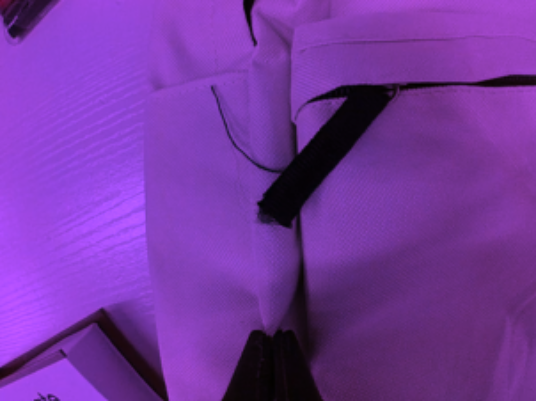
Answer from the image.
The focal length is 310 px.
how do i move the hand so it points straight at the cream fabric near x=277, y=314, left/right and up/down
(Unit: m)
left: 0.002 m, then up: 0.007 m

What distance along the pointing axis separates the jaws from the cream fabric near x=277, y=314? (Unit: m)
0.006 m

